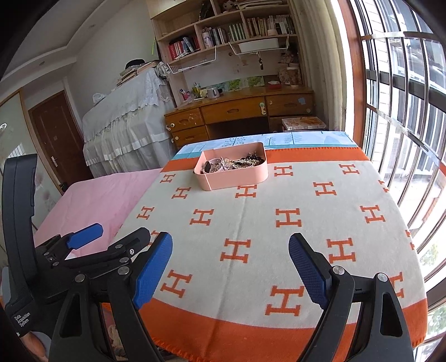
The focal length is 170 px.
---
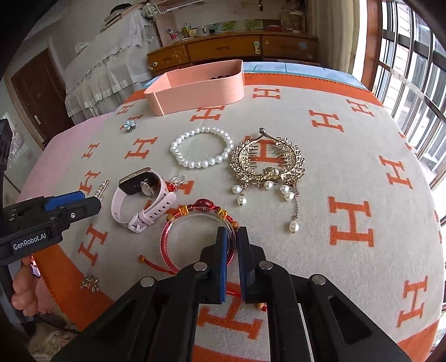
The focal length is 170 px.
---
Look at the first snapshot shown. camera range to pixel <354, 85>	0.61 m
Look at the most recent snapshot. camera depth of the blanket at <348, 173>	0.15 m
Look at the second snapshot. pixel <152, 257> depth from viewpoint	0.13 m
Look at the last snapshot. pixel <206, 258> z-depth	0.09 m
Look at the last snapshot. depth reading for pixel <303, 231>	0.12 m
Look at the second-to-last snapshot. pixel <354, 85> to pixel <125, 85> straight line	1.95 m
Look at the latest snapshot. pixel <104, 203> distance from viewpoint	0.17 m
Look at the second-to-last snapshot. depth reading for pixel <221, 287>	0.23 m
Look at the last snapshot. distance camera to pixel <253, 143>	0.18 m
